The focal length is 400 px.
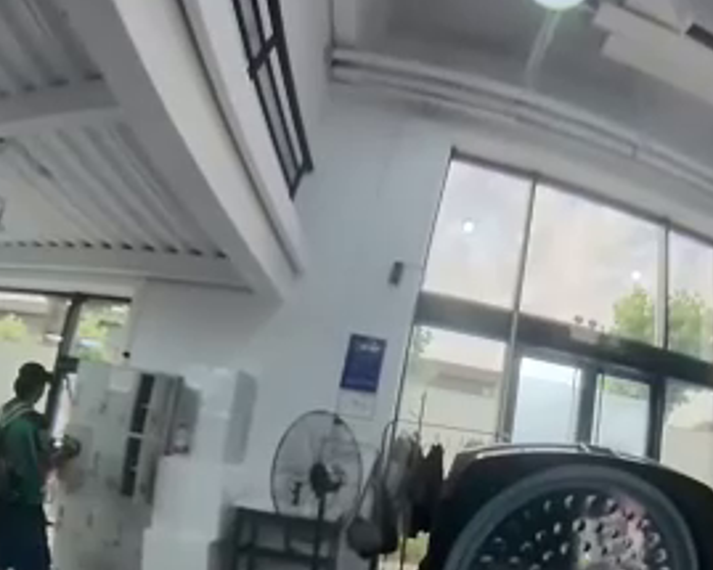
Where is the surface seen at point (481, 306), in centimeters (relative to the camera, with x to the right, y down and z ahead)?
(114.5, 16.5, 375.4)

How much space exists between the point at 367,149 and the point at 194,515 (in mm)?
3519

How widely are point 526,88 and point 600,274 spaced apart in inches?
83.09

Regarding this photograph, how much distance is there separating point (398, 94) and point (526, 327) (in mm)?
2731

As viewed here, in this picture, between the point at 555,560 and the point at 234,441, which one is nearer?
the point at 555,560

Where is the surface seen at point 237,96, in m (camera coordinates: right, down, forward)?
(-0.619, -0.941, 2.179)

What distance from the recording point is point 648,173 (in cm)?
393.1

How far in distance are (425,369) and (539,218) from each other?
2078 millimetres

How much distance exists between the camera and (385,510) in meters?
2.614

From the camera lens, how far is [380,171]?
4.182 m

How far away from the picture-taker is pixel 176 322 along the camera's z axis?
12.167 ft

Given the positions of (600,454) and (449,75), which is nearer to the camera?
(600,454)

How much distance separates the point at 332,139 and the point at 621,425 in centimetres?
406.5

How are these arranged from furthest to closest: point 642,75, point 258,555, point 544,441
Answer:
1. point 642,75
2. point 544,441
3. point 258,555

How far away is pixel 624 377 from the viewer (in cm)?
332.9

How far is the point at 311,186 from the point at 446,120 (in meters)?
1.592

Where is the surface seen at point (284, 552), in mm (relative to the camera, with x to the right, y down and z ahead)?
(-666, 1882, 2664)

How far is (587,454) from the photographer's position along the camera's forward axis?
250mm

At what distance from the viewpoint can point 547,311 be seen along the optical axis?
3679mm

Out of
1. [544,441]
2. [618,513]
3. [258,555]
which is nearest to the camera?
[618,513]

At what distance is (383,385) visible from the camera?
3.262 m

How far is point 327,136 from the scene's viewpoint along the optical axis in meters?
4.382

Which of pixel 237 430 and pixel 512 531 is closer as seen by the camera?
pixel 512 531
